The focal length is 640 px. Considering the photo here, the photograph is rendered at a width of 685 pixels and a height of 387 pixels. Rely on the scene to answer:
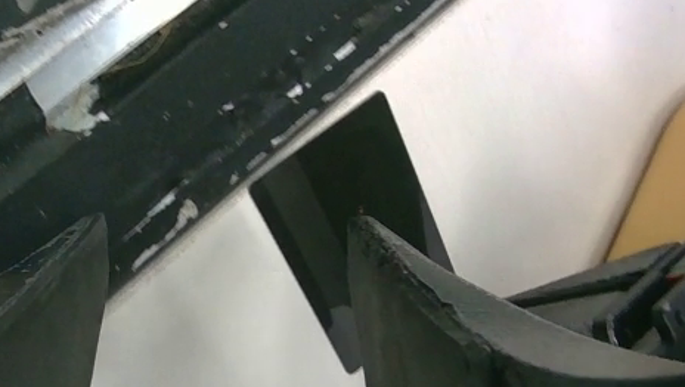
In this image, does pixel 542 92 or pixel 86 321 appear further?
pixel 542 92

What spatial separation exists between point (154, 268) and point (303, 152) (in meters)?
0.055

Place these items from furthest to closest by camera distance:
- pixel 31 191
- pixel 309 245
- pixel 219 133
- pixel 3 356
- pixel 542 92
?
pixel 542 92, pixel 309 245, pixel 219 133, pixel 31 191, pixel 3 356

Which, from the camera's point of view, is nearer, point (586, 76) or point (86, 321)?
point (86, 321)

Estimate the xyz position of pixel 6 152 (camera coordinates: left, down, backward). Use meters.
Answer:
(0.080, -0.009, -0.141)

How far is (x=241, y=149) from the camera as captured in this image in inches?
7.04

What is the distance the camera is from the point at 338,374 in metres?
0.226

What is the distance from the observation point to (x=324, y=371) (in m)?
0.222

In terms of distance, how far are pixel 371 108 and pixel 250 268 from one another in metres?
0.062

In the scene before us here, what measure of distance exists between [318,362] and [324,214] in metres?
0.052

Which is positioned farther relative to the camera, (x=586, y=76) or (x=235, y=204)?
(x=586, y=76)

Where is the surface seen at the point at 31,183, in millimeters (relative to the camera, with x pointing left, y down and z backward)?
(76, -2, -147)

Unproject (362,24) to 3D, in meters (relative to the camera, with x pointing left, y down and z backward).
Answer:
(-0.005, -0.050, -0.191)

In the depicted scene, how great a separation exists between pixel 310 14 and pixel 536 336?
12.1cm

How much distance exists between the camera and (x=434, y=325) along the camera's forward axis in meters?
0.091

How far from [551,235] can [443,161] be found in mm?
71

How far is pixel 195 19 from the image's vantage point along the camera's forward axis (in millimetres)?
160

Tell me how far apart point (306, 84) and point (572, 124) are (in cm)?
12.3

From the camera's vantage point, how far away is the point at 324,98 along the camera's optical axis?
0.191 meters

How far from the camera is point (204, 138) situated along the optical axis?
0.562ft

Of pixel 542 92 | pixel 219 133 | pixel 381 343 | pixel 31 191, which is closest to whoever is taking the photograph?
pixel 381 343

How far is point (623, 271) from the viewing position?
197 millimetres

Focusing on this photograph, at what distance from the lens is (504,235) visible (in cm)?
25.6
